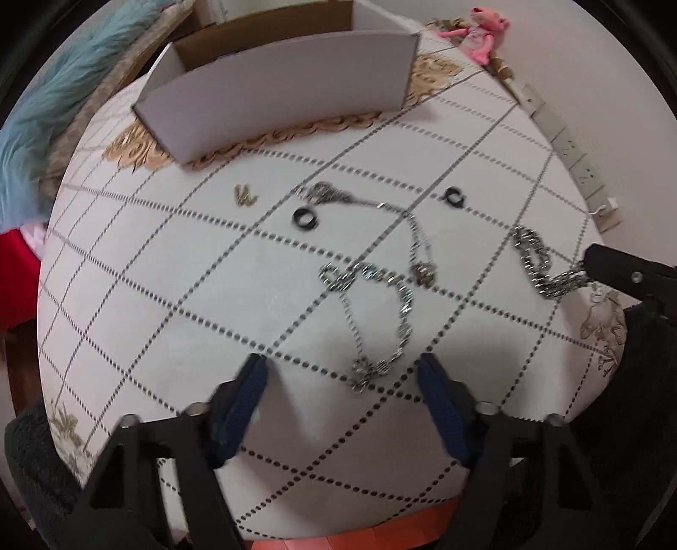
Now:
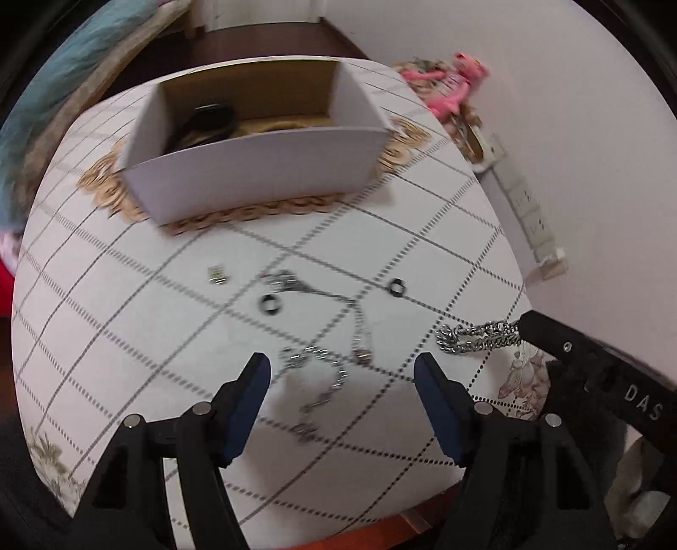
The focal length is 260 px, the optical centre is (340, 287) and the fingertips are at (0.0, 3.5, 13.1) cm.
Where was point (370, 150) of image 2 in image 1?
[401, 57]
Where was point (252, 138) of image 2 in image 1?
[271, 48]
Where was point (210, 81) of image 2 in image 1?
[222, 34]
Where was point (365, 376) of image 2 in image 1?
[429, 300]
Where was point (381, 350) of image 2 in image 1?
[445, 267]
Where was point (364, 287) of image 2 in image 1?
[416, 197]
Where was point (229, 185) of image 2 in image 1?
[253, 106]
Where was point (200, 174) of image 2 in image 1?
[220, 94]
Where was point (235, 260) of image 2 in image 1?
[263, 180]
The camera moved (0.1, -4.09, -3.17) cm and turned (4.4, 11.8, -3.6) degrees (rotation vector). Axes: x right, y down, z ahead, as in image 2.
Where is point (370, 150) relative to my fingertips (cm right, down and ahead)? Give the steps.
Match in image 1: (401, 57)
Lens distortion: too large to triangulate
Depth ≈ 16.3 cm
Right of the camera ≈ 2.1 cm
Down from the camera ≈ -9.6 cm
From the fingertips = (right, down, depth) - fingertips = (2.1, -9.6, 16.3) - (0.0, 3.5, 13.1) = (2.1, -13.1, 3.2) cm
Between the fingers? no
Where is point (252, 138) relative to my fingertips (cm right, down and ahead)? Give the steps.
Match in image 1: (271, 48)
Lens distortion: too large to triangulate
Depth ≈ 12.4 cm
Right of the camera ≈ -5.0 cm
Down from the camera ≈ -8.5 cm
From the fingertips = (right, down, depth) - fingertips = (-5.0, -8.5, 12.4) - (0.0, 3.5, 13.1) = (-5.0, -12.0, -0.7) cm
Between the fingers? no
